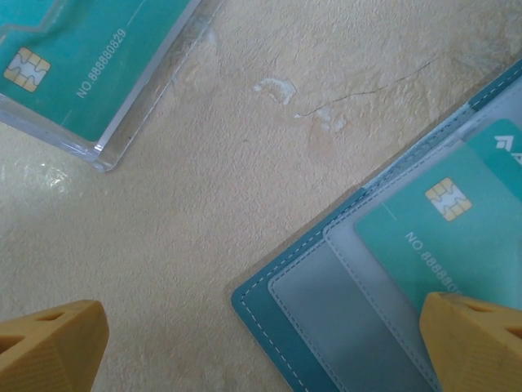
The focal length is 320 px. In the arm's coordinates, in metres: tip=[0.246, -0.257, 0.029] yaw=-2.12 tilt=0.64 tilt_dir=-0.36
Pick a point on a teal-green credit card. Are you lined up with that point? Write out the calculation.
Teal-green credit card: pixel (457, 233)
Where the gripper would land if lowered vertically: (264, 303)
Gap right in the image ~ 0.058 m
Gap up in the image ~ 0.024 m
Image right, in the arm's axes = (cos(yaw), sin(yaw)) = (cos(-2.12), sin(-2.12)) = (-0.522, -0.853)
Image up, in the arm's axes = (-sin(yaw), cos(yaw)) = (0.853, -0.522)
Move = gap right * image right + gap up * image up = 0.058 * (-0.522, -0.853) + 0.024 * (0.853, -0.522) = (-0.010, -0.062) m
New position = tip + move = (0.246, -0.257) + (-0.010, -0.062) = (0.236, -0.319) m
Distance to move = sqrt((-0.010)**2 + (-0.062)**2) = 0.063 m
Lined up (within 0.02 m)? 0.063 >= 0.02, so no
